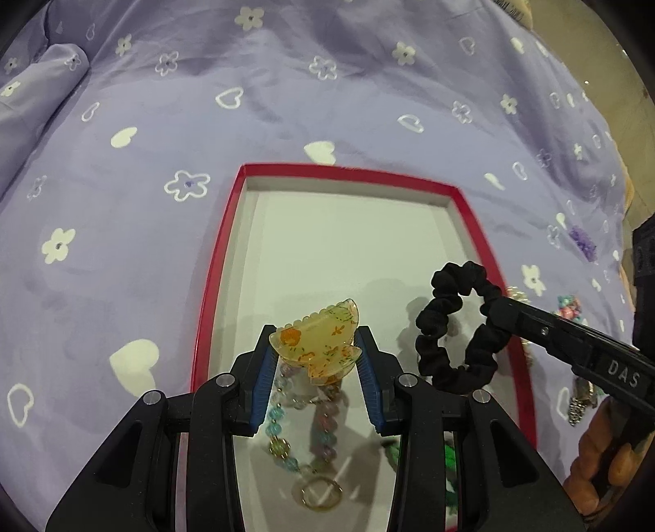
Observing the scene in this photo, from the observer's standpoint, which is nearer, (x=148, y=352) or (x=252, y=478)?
(x=252, y=478)

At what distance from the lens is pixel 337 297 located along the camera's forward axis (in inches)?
6.66

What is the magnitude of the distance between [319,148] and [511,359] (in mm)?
273

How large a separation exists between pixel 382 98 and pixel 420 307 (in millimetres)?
297

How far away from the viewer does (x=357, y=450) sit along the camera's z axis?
11.7 centimetres

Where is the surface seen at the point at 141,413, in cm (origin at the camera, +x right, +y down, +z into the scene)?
(-5.4, 4.5, 5.5)

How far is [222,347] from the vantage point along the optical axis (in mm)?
139

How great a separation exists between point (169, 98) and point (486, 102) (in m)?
0.525

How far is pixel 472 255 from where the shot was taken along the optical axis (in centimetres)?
19.5

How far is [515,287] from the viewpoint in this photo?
198 mm

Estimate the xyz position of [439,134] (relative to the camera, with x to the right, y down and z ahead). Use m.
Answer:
(0.174, -0.190, 0.288)

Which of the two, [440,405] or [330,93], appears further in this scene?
[330,93]

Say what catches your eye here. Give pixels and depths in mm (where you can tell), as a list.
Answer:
- red box (217, 254): 151 mm
- purple clip (581, 242)
- beaded bracelet (283, 426)

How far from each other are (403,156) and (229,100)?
224 millimetres

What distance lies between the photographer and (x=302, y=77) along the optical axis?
267 mm

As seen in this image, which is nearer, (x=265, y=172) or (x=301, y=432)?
(x=301, y=432)

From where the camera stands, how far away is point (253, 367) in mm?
87

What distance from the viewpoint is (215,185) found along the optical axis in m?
0.200
